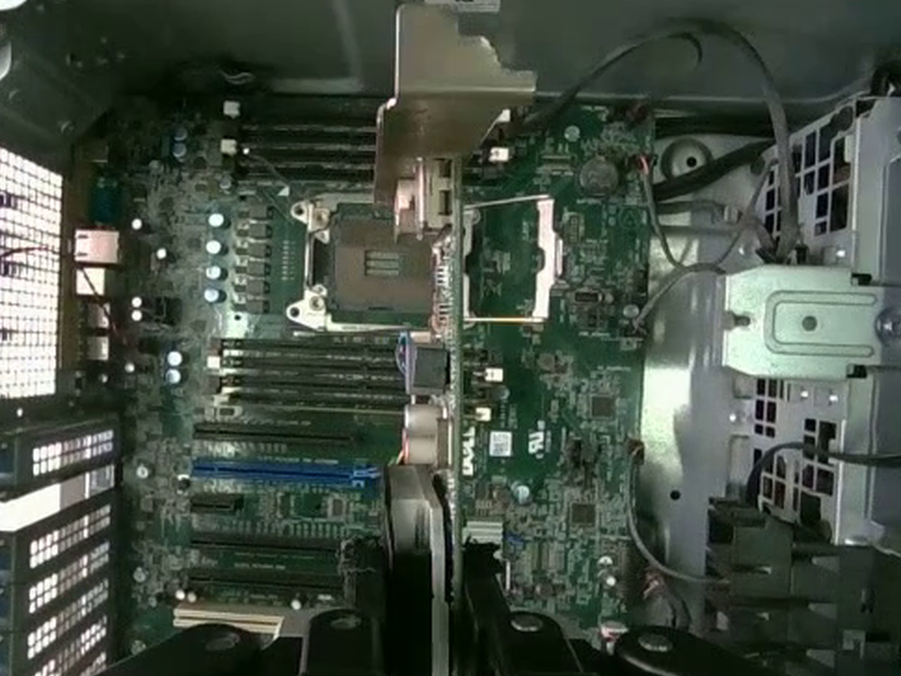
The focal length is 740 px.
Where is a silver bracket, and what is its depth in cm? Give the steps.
Location: (795, 321)
Edges: (823, 379), (827, 268)
Apparent size = √((827 - 823)² + (379 - 268)²) = 111 px
True size ≈ 4.8 cm
Distance = focal length × true size / apparent size = 740 × 4.8 / 111 = 32.0 cm
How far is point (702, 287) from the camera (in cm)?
39.9
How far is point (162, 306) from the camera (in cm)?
40.3
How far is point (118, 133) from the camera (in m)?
0.408
